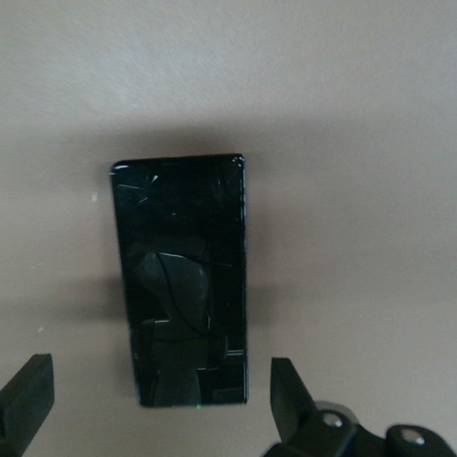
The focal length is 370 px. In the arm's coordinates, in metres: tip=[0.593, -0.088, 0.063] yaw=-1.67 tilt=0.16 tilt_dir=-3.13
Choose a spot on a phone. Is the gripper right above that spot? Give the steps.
Phone: at (181, 276)
Spot straight below the gripper: (167, 319)
Gap right in the image ~ 0.008 m
Gap up in the image ~ 0.025 m
Image right, in the arm's axes = (cos(yaw), sin(yaw)) = (cos(-1.67), sin(-1.67)) = (-0.099, -0.995)
Image up, in the arm's axes = (-sin(yaw), cos(yaw)) = (0.995, -0.099)
Move = gap right * image right + gap up * image up = 0.008 * (-0.099, -0.995) + 0.025 * (0.995, -0.099) = (0.024, -0.010) m
Goal = tip + move = (0.593, -0.088) + (0.024, -0.010) = (0.617, -0.098) m
Length of the move = sqrt(0.024**2 + (-0.010)**2) = 0.026 m
Lined up (within 0.02 m)? 0.026 >= 0.02, so no
